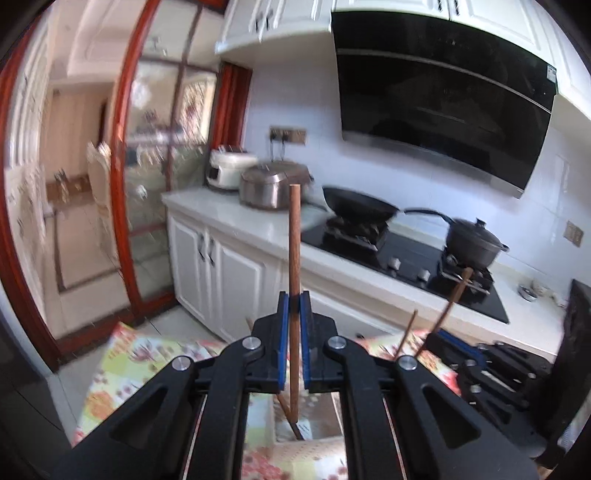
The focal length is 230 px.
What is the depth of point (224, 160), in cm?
111.3
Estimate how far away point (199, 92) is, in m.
1.113
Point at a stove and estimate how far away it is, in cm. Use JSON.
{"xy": [370, 244], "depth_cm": 78.0}
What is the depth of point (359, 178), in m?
1.087
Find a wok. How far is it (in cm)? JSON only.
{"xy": [355, 207], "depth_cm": 73.7}
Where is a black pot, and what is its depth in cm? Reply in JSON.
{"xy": [475, 247], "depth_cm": 56.7}
